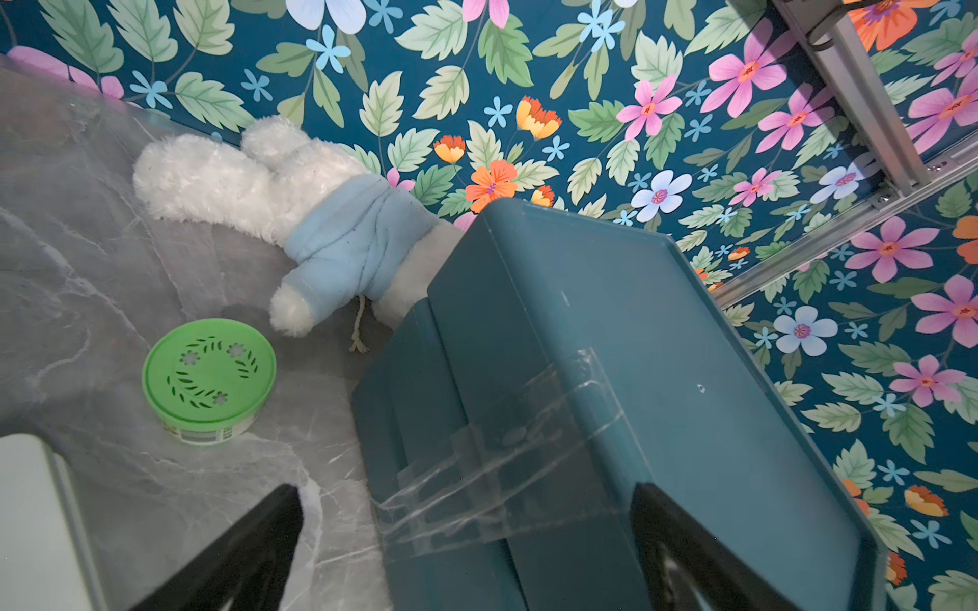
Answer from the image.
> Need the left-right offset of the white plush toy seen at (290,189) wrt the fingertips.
15.2 centimetres left
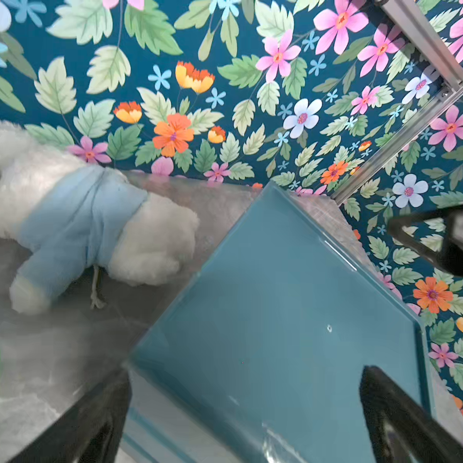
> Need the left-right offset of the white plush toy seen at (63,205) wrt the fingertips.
19.7 centimetres left
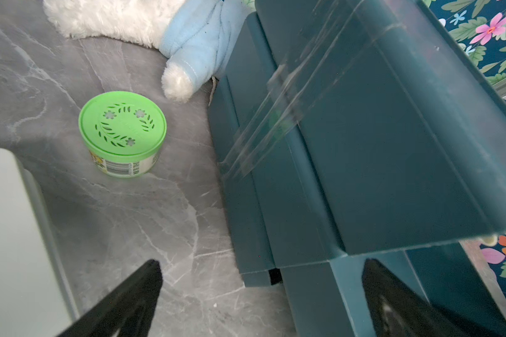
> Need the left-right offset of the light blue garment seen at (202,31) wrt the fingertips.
7.9 centimetres left
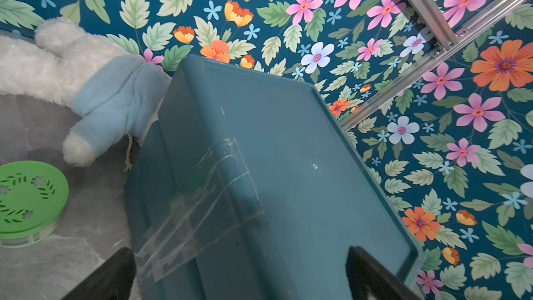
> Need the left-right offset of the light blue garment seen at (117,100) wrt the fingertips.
16.7 centimetres left
